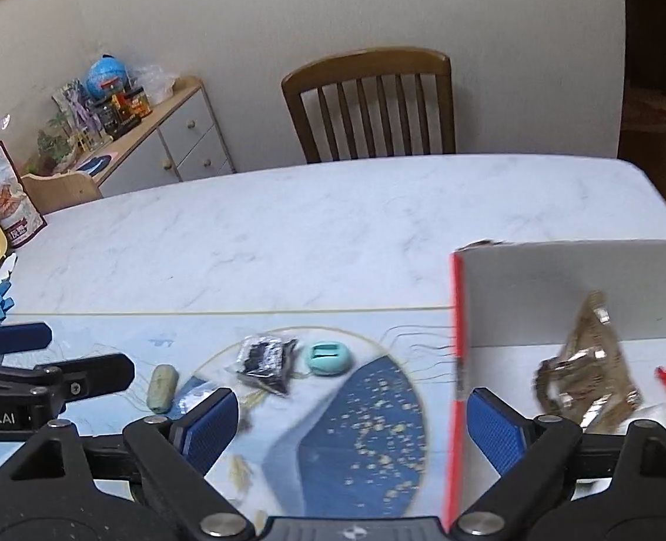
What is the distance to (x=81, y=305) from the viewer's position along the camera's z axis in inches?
21.67

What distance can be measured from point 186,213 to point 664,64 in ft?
10.09

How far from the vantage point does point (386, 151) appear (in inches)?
48.21

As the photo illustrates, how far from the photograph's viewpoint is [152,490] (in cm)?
6.7

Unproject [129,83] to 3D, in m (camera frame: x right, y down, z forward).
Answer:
(-0.625, -0.573, 1.157)

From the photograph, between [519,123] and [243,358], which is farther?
[519,123]

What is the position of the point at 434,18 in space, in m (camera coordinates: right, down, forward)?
(0.265, -0.682, 1.025)

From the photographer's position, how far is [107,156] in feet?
3.06

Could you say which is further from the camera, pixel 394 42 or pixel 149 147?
pixel 394 42

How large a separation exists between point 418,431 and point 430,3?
1097 millimetres

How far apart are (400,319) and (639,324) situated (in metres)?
0.22

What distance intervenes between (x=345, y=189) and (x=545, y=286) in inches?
13.62

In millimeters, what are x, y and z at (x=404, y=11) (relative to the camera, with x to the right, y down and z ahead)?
(182, -699, 1028)

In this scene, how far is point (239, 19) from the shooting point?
3.612 feet

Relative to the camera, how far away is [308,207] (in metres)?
0.58

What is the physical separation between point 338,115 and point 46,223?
808 mm

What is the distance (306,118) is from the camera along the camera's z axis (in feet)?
3.79

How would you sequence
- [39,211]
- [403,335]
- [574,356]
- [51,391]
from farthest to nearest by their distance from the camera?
[39,211] → [403,335] → [574,356] → [51,391]

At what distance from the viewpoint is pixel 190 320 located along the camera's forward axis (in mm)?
469

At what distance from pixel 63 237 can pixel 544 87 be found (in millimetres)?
1268

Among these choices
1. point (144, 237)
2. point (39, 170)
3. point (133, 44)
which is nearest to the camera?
point (144, 237)

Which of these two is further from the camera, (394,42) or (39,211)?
(394,42)

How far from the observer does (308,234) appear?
534 mm
